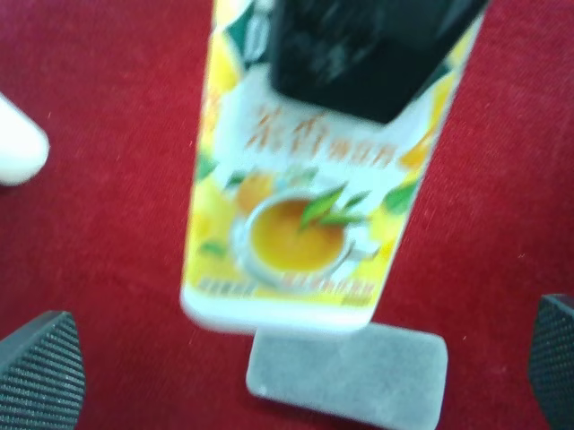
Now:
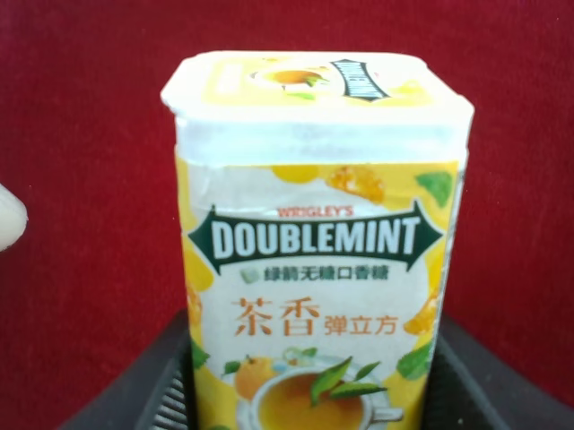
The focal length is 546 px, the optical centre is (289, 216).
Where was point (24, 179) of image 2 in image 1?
[43, 107]
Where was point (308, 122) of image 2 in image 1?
out of view
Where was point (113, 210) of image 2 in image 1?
[132, 136]
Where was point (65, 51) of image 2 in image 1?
out of view
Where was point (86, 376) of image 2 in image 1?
[114, 295]
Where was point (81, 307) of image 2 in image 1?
[106, 231]
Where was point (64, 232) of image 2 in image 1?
[85, 158]
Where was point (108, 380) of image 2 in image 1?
[136, 298]
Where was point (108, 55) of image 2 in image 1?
out of view
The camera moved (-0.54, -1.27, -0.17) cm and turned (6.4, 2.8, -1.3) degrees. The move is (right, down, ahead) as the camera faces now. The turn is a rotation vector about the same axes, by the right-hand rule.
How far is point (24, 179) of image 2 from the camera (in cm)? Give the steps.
Match in image 1: (43, 107)
Lens distortion: small
Without the rotation = (43, 107) rotated by (-6.4, -2.8, 1.3) degrees = (16, 162)
Parallax in y = 162 - 179 = -17 px
Pixels from centre = 162 - 216 = -54 px
Depth = (focal length · move down - pixels from centre · move ahead) / parallax = (546 · (-1.27) - (-54) · (-0.17)) / (-17) = (-693.42 - 9.18) / (-17) = -702.6 / (-17) = 41.3 cm
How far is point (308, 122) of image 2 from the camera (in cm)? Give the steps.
Match in image 1: out of view, so can't triangulate
Depth ≈ 7.1 cm
